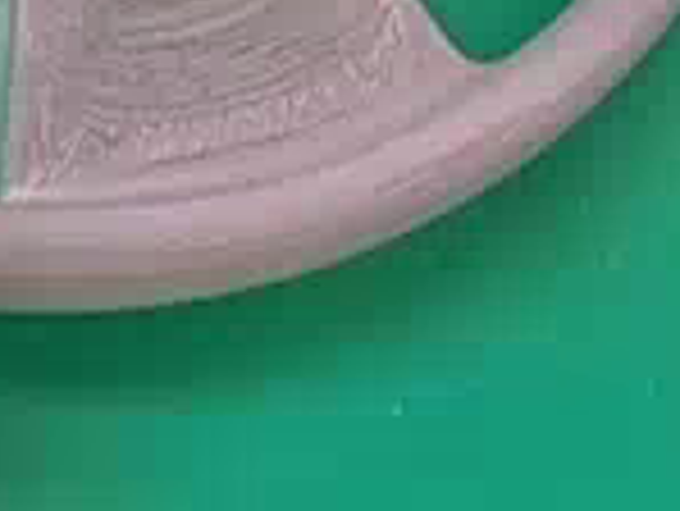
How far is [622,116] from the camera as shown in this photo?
0.748 ft

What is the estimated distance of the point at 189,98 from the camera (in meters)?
0.180

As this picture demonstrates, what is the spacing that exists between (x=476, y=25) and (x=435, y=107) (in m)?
0.046

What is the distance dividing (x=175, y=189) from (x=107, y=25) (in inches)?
1.28

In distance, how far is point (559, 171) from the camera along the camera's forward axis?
22.3 cm

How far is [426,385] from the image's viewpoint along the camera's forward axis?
0.692 ft

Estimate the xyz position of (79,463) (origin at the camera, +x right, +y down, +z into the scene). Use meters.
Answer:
(-0.051, 0.041, 0.190)

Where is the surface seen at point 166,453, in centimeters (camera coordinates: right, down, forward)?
(-3.5, 4.0, 19.5)

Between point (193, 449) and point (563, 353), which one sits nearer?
point (193, 449)

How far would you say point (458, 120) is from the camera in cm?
16.6

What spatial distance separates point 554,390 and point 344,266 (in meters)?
0.055

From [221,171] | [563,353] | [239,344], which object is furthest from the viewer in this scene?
[563,353]

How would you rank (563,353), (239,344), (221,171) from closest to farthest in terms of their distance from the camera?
(221,171), (239,344), (563,353)

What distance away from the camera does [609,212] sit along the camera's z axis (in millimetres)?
226

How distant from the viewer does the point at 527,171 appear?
0.724 ft

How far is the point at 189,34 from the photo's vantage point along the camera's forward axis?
0.180m

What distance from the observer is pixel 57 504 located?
18.8 cm

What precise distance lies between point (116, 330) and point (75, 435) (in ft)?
0.073

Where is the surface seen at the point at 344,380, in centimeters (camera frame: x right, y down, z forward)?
(0.1, 2.6, 20.6)

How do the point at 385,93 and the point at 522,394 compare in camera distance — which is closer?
the point at 385,93

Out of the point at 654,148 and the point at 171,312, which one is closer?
the point at 171,312

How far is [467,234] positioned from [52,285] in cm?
9.8
